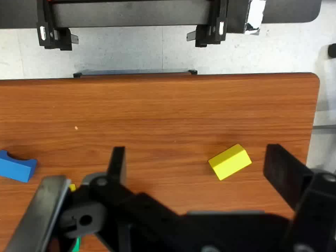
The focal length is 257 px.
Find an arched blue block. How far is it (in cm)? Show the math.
Pixel: (13, 167)
Opposite edges: (9, 178), (15, 157)
Size in pixels = √((15 − 9)² + (178 − 157)²) = 22 px
True size ≈ 3.5 cm
Depth = focal length × true size / size in pixels = 257 × 3.5 / 22 = 40.9 cm
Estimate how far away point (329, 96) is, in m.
1.223
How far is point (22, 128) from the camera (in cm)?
41.7
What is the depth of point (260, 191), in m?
0.479
